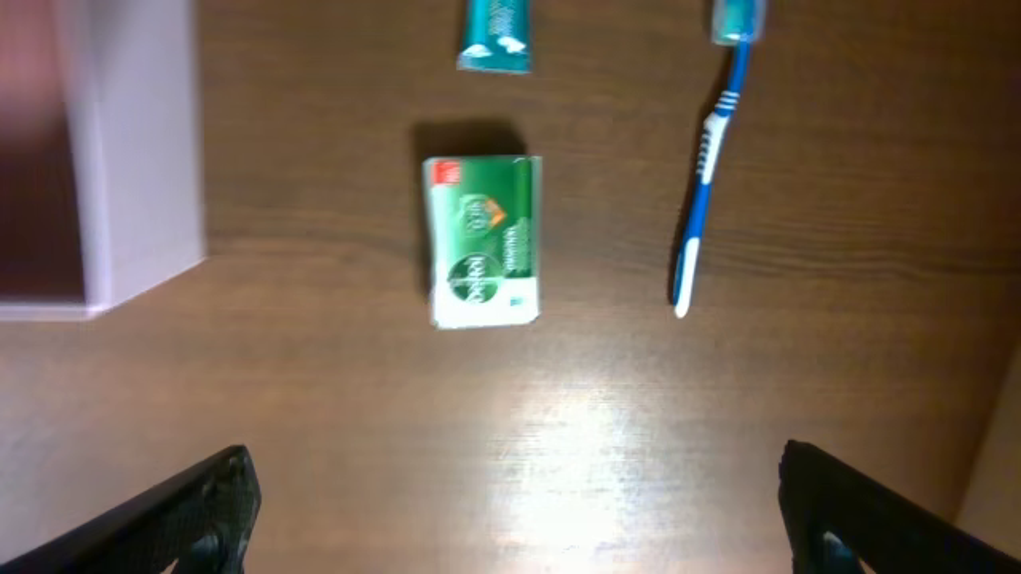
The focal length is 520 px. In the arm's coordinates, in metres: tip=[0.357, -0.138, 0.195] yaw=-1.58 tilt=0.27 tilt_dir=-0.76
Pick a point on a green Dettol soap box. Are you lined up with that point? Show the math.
Green Dettol soap box: at (480, 188)
Where the gripper would land: (444, 274)
Offset right in the picture ≈ 0.020 m
Offset up in the picture ≈ 0.043 m
Picture right, in the arm's axes = (cos(yaw), sin(yaw)) = (cos(-1.58), sin(-1.58)) = (-0.009, -1.000)
Picture up, in the arm's axes = (-sin(yaw), cos(yaw)) = (1.000, -0.009)
Move = offset right * picture right + offset up * picture up = 0.020 * (-0.009, -1.000) + 0.043 * (1.000, -0.009) = (0.043, -0.020) m
New position = tip + move = (0.357, -0.138) + (0.043, -0.020) = (0.400, -0.158) m
Length of the move = sqrt(0.043^2 + (-0.020)^2) = 0.047 m
Lined up (within 0.02 m)? 0.047 >= 0.02, so no
